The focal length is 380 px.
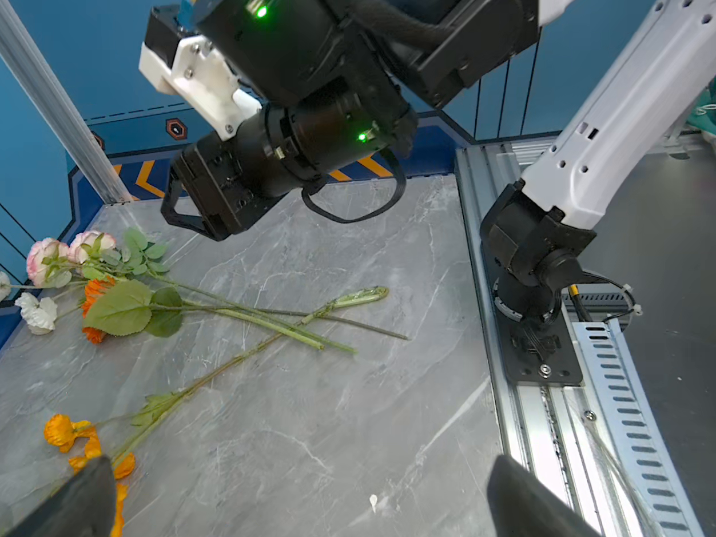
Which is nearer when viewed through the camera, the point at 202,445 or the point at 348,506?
the point at 348,506

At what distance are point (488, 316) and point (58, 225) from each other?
30.68 inches

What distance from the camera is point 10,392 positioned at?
1.603 feet

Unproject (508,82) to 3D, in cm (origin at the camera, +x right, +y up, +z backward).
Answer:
(22.5, 27.1, -62.9)

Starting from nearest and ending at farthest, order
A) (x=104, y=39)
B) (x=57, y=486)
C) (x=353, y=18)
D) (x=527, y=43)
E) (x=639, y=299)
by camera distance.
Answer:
1. (x=353, y=18)
2. (x=527, y=43)
3. (x=57, y=486)
4. (x=639, y=299)
5. (x=104, y=39)

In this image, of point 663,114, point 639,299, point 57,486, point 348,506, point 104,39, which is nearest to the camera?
point 663,114

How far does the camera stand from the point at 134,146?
2.396 feet

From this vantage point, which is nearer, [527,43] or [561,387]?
[527,43]

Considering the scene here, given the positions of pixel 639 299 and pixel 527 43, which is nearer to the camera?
pixel 527 43

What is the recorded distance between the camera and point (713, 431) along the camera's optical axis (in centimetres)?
40.0

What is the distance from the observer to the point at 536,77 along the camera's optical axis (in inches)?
24.52

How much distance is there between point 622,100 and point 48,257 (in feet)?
2.455

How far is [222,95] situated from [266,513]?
0.362 m

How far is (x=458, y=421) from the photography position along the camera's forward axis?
420 millimetres

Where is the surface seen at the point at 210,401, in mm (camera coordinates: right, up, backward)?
(-184, -153, -455)

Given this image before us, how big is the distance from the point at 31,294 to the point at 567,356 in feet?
2.680

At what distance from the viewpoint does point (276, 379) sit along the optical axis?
0.465 metres

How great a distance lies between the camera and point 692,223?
0.550 metres

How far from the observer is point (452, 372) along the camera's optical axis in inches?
17.87

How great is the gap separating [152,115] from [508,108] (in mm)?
632

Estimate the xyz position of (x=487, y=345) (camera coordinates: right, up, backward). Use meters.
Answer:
(0.144, -0.082, -0.471)

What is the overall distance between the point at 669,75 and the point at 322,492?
43.0cm

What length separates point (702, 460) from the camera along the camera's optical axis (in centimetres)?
38.7
